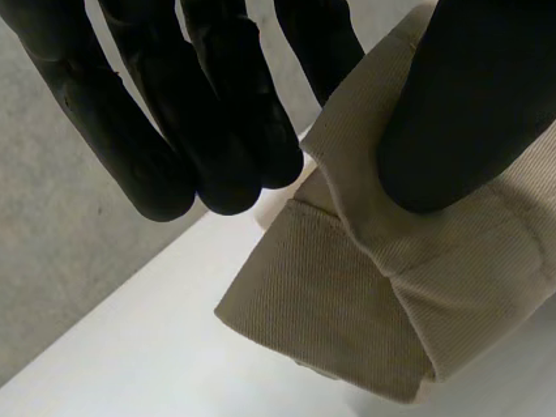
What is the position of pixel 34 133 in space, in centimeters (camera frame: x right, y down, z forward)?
(-30.1, -9.2, 63.8)

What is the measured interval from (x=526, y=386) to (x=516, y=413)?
17 mm

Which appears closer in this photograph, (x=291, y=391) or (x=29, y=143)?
(x=291, y=391)

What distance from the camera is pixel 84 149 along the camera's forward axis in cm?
66.6

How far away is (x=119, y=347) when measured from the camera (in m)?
0.567

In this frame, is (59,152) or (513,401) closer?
(513,401)

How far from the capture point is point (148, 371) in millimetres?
493

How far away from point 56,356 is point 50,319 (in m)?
0.059

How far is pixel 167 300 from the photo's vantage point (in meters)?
0.596

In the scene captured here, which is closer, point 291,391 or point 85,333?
point 291,391

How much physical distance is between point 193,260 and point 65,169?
20.4 centimetres

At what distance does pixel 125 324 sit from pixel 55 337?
0.498 feet

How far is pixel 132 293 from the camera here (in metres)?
0.669

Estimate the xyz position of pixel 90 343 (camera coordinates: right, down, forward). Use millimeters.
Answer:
(-227, 163, 619)

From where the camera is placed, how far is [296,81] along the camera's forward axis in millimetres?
780

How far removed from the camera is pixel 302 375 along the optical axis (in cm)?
37.1

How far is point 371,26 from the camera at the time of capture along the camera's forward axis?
81.1 cm
